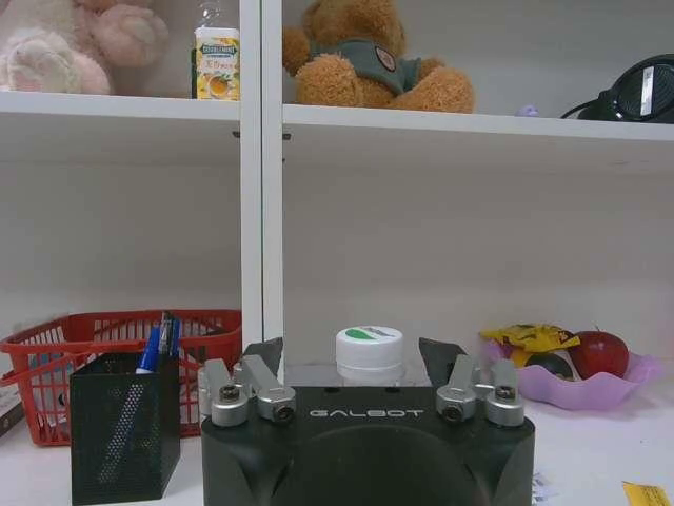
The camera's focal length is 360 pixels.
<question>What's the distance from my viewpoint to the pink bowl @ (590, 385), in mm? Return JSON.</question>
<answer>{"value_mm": 430}</answer>
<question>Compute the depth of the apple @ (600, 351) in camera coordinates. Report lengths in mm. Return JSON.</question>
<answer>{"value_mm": 493}</answer>
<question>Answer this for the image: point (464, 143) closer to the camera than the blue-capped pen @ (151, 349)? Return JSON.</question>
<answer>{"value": false}</answer>
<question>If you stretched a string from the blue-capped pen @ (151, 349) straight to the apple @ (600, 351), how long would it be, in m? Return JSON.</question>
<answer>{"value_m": 0.556}</answer>
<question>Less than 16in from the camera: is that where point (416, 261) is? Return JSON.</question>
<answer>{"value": false}</answer>
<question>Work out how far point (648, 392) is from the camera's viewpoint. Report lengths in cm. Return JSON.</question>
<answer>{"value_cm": 50.9}</answer>
